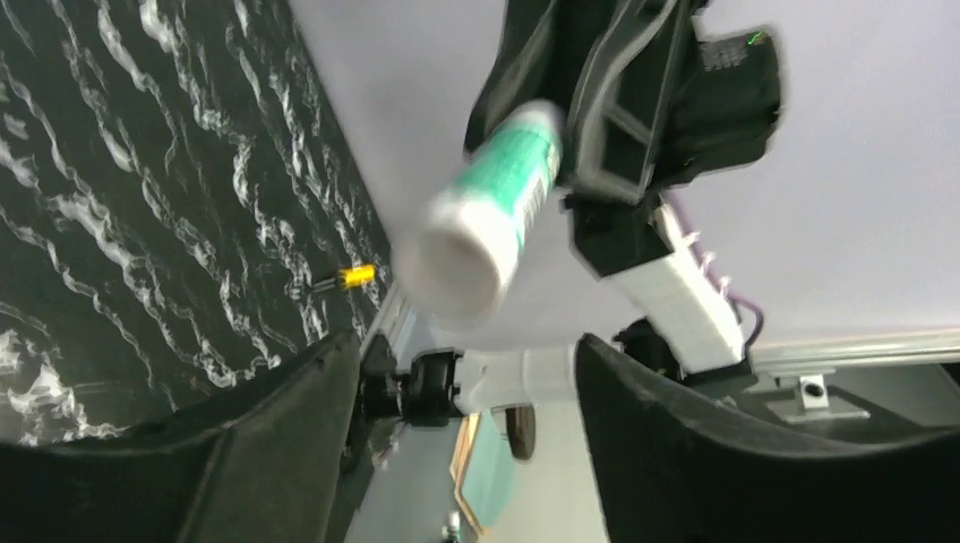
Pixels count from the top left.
### Quick one: fingertip distance to the glue stick at (457, 255) in metres?
0.078

